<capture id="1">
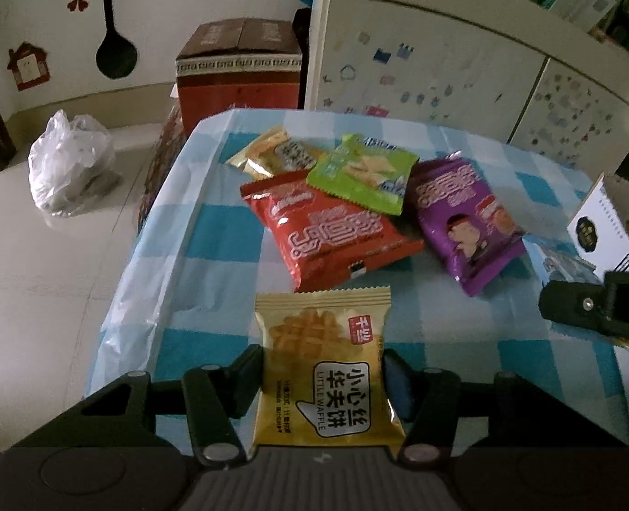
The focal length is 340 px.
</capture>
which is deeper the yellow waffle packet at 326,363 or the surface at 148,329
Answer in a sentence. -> Of the yellow waffle packet at 326,363 and the surface at 148,329, the one farther from the camera is the surface at 148,329.
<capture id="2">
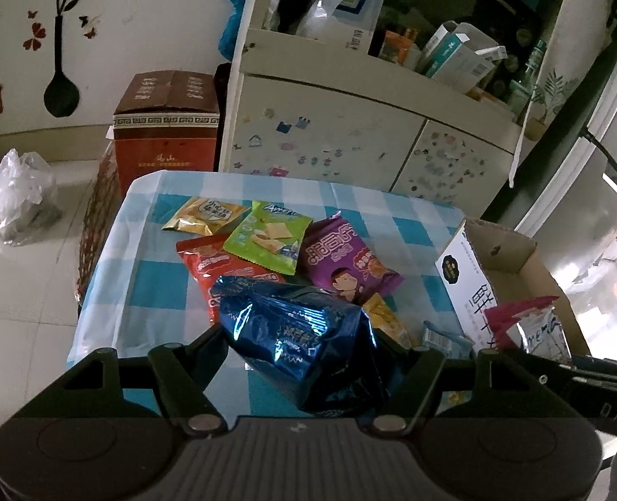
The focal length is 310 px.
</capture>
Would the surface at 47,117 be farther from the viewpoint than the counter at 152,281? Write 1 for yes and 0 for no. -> 1
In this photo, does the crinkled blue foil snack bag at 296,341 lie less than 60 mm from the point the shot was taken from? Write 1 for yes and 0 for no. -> 0
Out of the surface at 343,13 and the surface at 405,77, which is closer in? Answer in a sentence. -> Comparing the surface at 343,13 and the surface at 405,77, the smaller distance from the camera belongs to the surface at 343,13.
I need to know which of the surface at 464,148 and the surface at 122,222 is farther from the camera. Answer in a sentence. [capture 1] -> Comparing the surface at 122,222 and the surface at 464,148, the more distant object is the surface at 122,222.
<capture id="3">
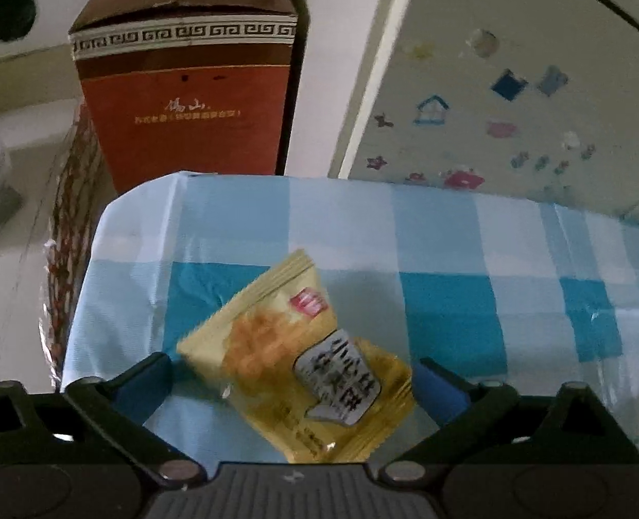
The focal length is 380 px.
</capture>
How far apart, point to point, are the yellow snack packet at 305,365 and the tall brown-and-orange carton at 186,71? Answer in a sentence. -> Between the yellow snack packet at 305,365 and the tall brown-and-orange carton at 186,71, the distance is 295 mm.
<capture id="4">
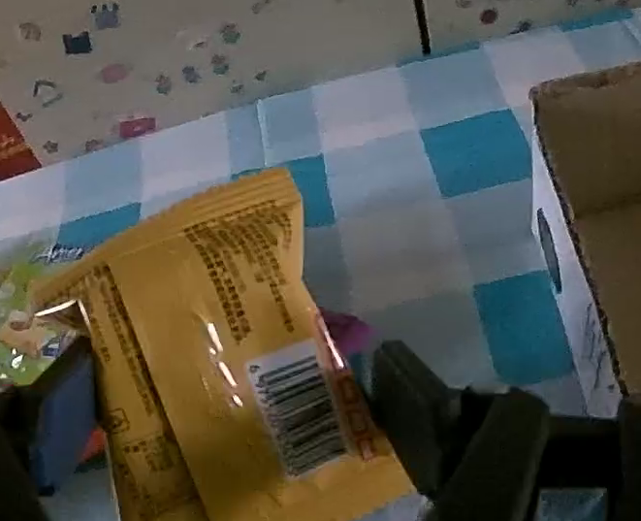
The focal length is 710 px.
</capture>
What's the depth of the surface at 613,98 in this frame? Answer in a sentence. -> The distance between the camera and the surface at 613,98 comes out to 278 mm.
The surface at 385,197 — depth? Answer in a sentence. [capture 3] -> The distance between the camera and the surface at 385,197 comes out to 205 mm.
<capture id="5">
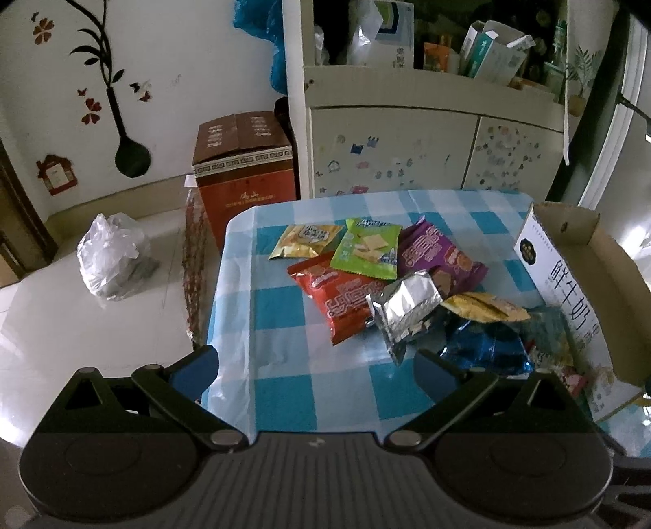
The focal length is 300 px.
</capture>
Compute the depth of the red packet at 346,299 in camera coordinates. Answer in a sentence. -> Along the camera's viewing axis, the red packet at 346,299 is 294 mm out.
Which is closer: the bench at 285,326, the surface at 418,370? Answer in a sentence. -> The bench at 285,326 and the surface at 418,370 differ in depth, and the closer of them is the surface at 418,370.
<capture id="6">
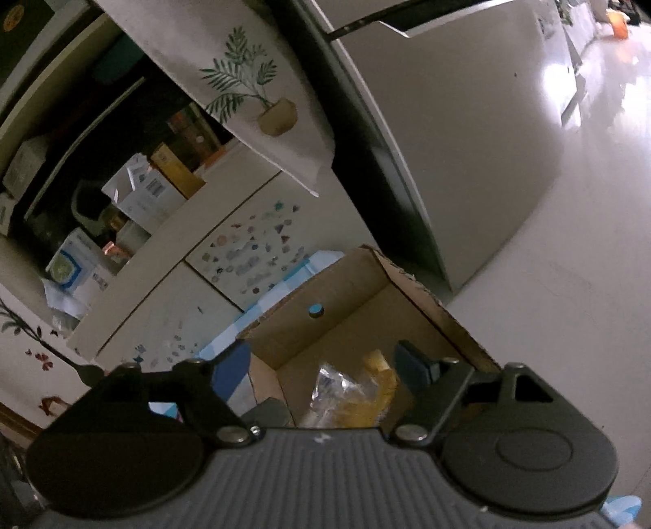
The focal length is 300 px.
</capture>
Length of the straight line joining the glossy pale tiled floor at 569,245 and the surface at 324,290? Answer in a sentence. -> The actual distance between the glossy pale tiled floor at 569,245 and the surface at 324,290 is close to 592 mm.
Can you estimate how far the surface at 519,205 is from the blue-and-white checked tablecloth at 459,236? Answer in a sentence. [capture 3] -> The real-world distance between the blue-and-white checked tablecloth at 459,236 and the surface at 519,205 is approximately 61 mm.
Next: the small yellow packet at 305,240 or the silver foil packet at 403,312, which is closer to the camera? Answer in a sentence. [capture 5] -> For the small yellow packet at 305,240 versus the silver foil packet at 403,312, closer to the camera is the silver foil packet.
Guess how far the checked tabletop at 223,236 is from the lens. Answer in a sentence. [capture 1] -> The z-distance from the camera to the checked tabletop at 223,236 is 243 mm.
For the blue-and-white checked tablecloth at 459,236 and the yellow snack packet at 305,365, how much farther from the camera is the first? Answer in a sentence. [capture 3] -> Along the optical axis, the blue-and-white checked tablecloth at 459,236 lies beyond the yellow snack packet at 305,365 by 65 mm.
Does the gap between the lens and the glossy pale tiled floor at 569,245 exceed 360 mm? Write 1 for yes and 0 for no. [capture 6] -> 1
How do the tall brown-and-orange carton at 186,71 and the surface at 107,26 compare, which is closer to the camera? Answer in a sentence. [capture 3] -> Checking the tall brown-and-orange carton at 186,71 against the surface at 107,26, the one with less depth is the surface at 107,26.
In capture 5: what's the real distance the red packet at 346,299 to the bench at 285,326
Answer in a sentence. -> Going straight from the red packet at 346,299 to the bench at 285,326 covers 70 mm.
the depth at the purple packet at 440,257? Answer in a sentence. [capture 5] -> The range from the camera to the purple packet at 440,257 is 324 mm.
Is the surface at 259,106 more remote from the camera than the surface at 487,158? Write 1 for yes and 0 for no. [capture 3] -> 1
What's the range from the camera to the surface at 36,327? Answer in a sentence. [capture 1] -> The distance between the camera and the surface at 36,327 comes out to 450 mm.
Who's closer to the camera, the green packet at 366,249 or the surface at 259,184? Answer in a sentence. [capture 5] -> Comparing how far the green packet at 366,249 and the surface at 259,184 are from the camera, the nearer is the green packet at 366,249.
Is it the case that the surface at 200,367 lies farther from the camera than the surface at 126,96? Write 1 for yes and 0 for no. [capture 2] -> 0
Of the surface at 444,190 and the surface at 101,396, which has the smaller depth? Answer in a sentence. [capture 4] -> Of the surface at 101,396 and the surface at 444,190, the one nearer the lens is the surface at 101,396.
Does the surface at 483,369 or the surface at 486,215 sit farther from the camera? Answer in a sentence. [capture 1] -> Checking the surface at 483,369 against the surface at 486,215, the farther from the camera turns out to be the surface at 486,215.
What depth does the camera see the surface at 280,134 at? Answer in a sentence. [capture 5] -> From the lens, the surface at 280,134 is about 600 mm away.
